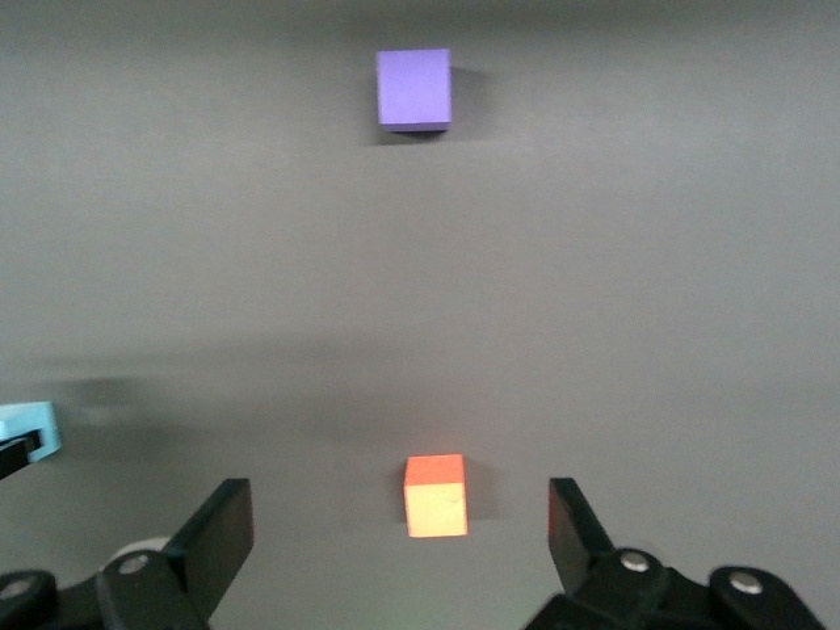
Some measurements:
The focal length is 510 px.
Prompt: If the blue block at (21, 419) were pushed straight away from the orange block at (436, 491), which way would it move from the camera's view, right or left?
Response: left

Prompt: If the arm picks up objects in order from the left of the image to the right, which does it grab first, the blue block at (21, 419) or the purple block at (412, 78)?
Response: the blue block

